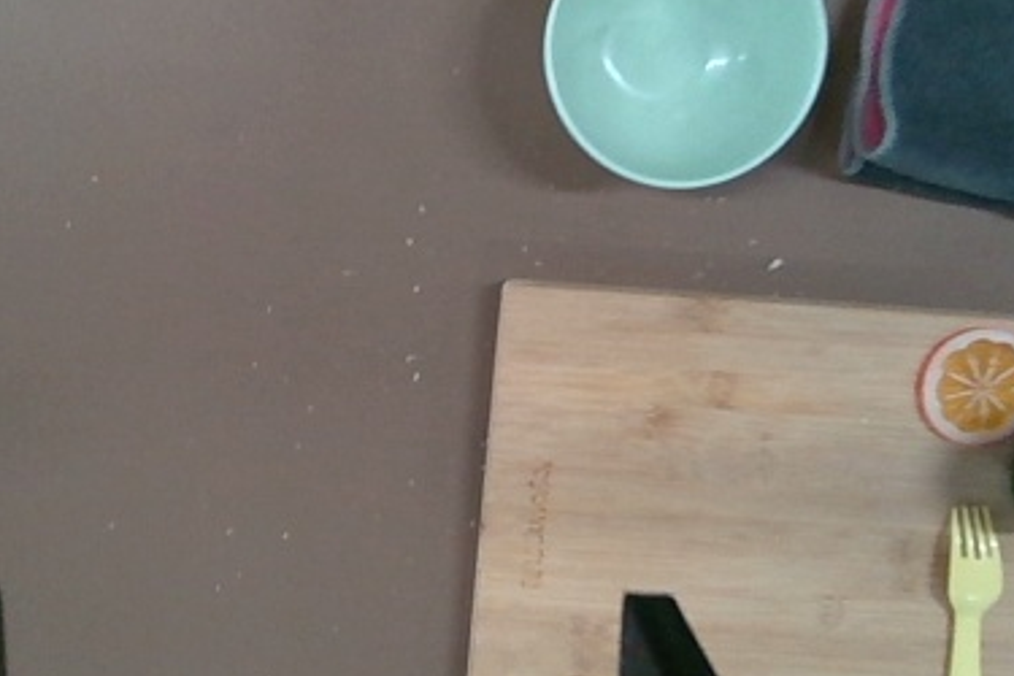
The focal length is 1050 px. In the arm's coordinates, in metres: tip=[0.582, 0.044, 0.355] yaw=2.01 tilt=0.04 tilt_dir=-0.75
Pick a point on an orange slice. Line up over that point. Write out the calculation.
Orange slice: at (982, 374)
Going straight down, the gripper lands at: (386, 264)
Offset right in the picture ≈ 0.284 m
Offset up in the picture ≈ -0.054 m
Picture right, in the arm's axes = (cos(yaw), sin(yaw)) = (cos(2.01), sin(2.01)) = (-0.425, 0.905)
Picture up, in the arm's axes = (-sin(yaw), cos(yaw)) = (-0.905, -0.425)
Move = offset right · picture right + offset up · picture up = 0.284 · (-0.425, 0.905) + (-0.054) · (-0.905, -0.425) = (-0.072, 0.280) m
Target = tip + move = (0.582, 0.044) + (-0.072, 0.280) = (0.510, 0.324) m
Length of the move = √((-0.072)² + 0.280²) = 0.289 m
Lined up before the move (within 0.02 m)? 0.289 ≥ 0.02, so no
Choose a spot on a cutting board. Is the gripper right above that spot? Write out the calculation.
Cutting board: at (728, 455)
Going straight down, the gripper lands at: (386, 264)
Offset right in the picture ≈ 0.166 m
Offset up in the picture ≈ -0.095 m
Picture right, in the arm's axes = (cos(yaw), sin(yaw)) = (cos(2.01), sin(2.01)) = (-0.425, 0.905)
Picture up, in the arm's axes = (-sin(yaw), cos(yaw)) = (-0.905, -0.425)
Move = offset right · picture right + offset up · picture up = 0.166 · (-0.425, 0.905) + (-0.095) · (-0.905, -0.425) = (0.015, 0.191) m
Target = tip + move = (0.582, 0.044) + (0.015, 0.191) = (0.597, 0.235) m
Length of the move = √(0.015² + 0.191²) = 0.192 m
Lined up (within 0.02 m)? 0.192 ≥ 0.02, so no
